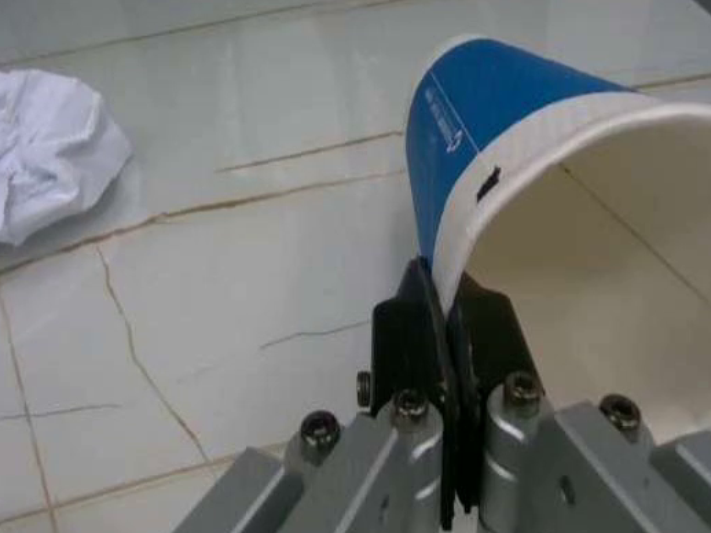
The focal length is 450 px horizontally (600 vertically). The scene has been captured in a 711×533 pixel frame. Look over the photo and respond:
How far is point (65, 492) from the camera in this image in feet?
0.466

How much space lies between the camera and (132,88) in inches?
13.67

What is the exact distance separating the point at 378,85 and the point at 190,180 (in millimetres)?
127

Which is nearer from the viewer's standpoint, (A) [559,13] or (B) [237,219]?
(B) [237,219]

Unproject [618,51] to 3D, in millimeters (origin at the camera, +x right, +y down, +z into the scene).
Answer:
(174, -107, 282)

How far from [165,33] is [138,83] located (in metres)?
0.091

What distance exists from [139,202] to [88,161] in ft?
0.113

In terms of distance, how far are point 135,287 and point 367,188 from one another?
0.364ft

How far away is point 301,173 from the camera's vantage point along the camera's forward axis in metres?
0.240

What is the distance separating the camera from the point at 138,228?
8.97 inches

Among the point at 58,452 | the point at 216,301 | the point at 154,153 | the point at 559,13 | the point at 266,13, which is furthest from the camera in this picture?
the point at 266,13

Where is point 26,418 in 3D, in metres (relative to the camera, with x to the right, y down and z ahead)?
(-0.116, 0.040, 0.162)

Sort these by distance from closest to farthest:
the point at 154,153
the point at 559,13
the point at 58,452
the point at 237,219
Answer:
the point at 58,452 → the point at 237,219 → the point at 154,153 → the point at 559,13

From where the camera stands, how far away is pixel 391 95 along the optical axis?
284mm

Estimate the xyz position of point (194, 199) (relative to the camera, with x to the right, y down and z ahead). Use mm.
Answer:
(-84, -26, 238)

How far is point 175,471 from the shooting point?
0.461 ft

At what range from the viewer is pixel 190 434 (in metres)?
0.148

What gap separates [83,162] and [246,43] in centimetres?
17.6

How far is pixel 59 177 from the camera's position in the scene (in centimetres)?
22.7

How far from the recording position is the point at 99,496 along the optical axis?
13.9 cm

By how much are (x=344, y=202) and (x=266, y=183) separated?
1.86 inches

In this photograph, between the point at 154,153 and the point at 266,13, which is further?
the point at 266,13

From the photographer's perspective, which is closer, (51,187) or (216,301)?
(216,301)
